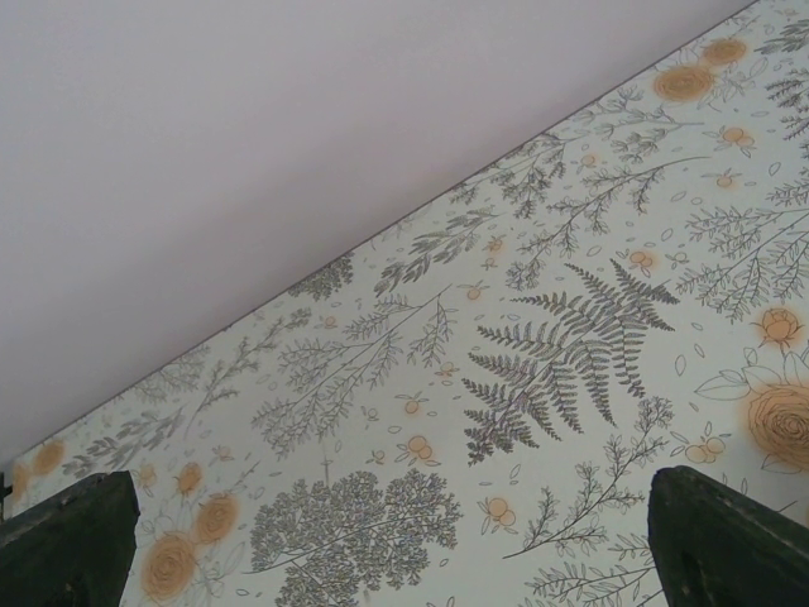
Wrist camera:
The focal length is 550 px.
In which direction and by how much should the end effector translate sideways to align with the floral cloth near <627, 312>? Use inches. right by 5.7
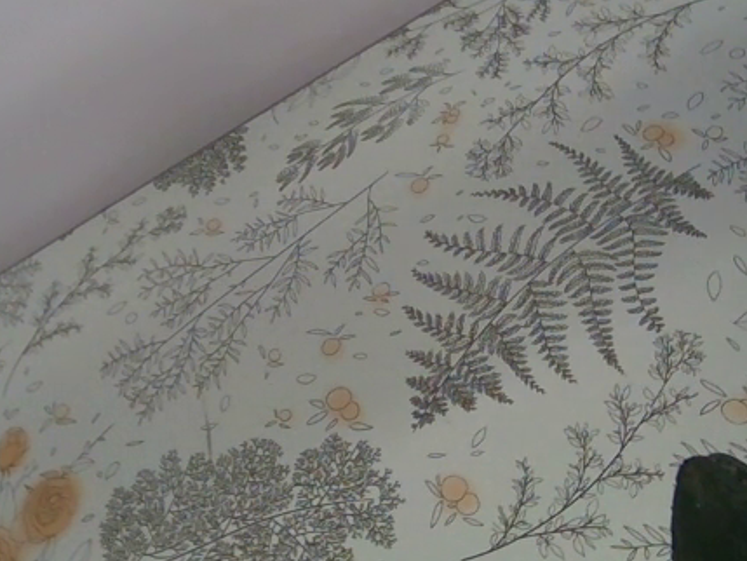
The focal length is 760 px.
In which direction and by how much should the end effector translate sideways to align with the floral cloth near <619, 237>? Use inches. right by 5.0
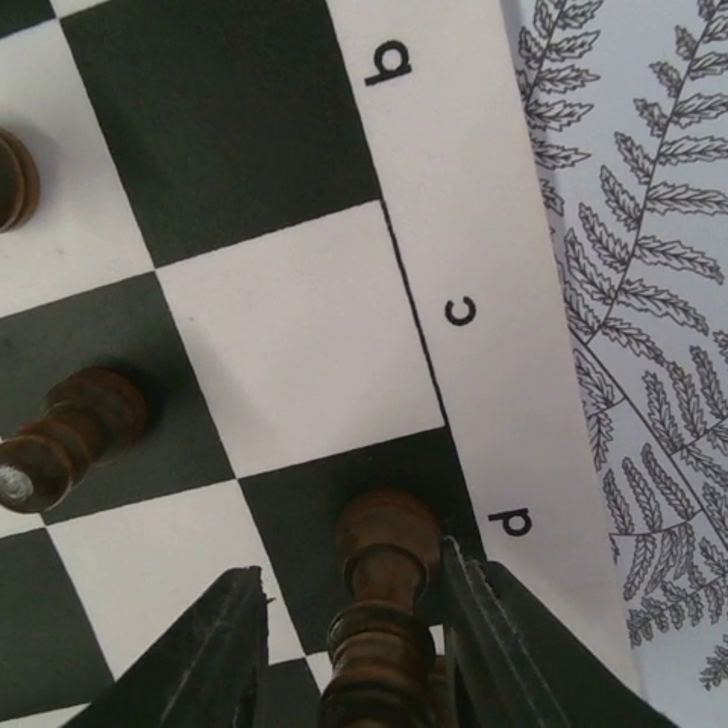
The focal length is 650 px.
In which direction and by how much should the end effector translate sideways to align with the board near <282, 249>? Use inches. left by 0.5
